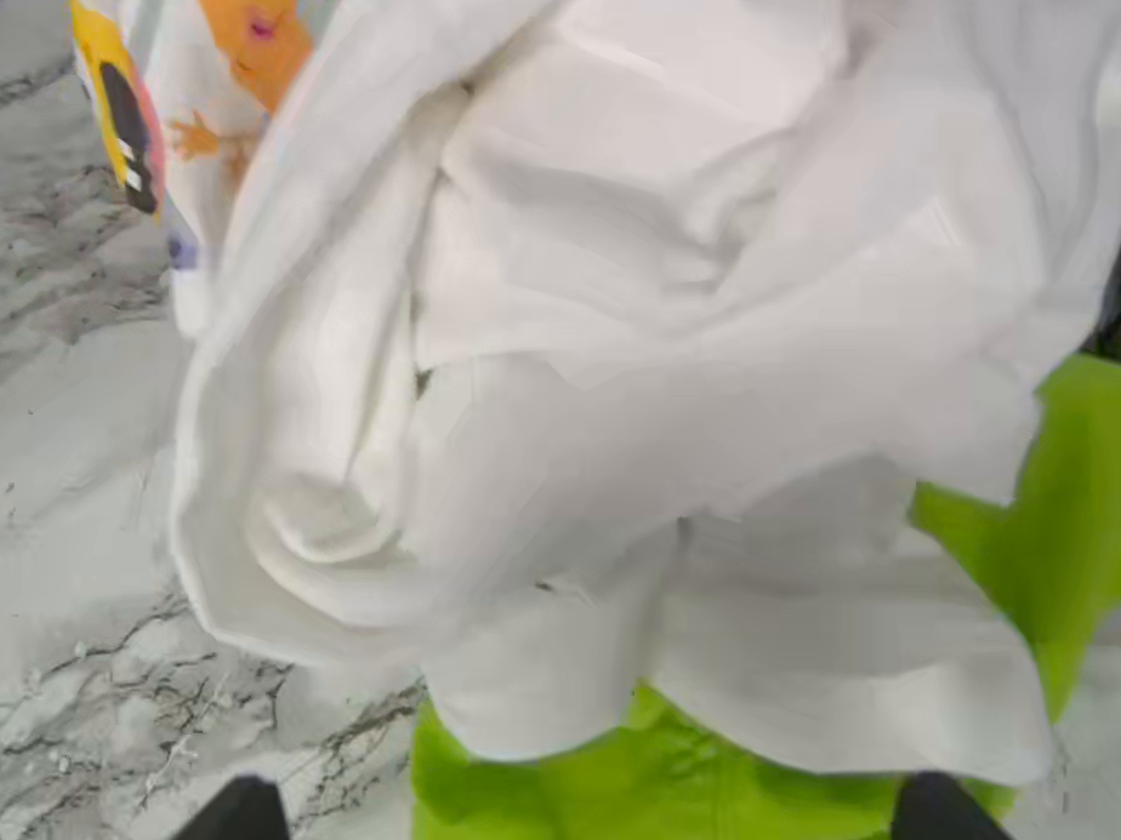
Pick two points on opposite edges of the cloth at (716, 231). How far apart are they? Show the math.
True span ≈ 15.1 cm
Edges: (252, 161), (1101, 289)
Span in the image = √((1101 − 252)² + (289 − 161)²) = 859 px
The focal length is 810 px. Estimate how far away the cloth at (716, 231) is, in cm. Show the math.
Distance from the camera = focal length × true span / span in the image = 810 × 15.1 / 859 = 14.2 cm
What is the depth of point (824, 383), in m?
0.137
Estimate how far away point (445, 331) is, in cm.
15.1
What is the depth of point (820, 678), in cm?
16.9
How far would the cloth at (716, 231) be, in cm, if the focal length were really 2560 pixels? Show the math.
Distance from the camera = focal length × true span / span in the image = 2560 × 15.1 / 859 = 45.0 cm
